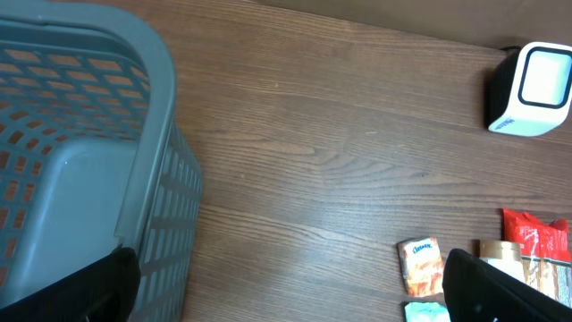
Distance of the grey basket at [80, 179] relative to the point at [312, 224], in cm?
about 35.2 cm
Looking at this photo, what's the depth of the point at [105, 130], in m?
about 0.395 m
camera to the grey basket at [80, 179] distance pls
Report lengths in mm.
about 426 mm
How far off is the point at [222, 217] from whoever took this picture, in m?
about 0.447 m
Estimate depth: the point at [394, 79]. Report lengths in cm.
about 50.7 cm
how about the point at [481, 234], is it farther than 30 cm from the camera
yes
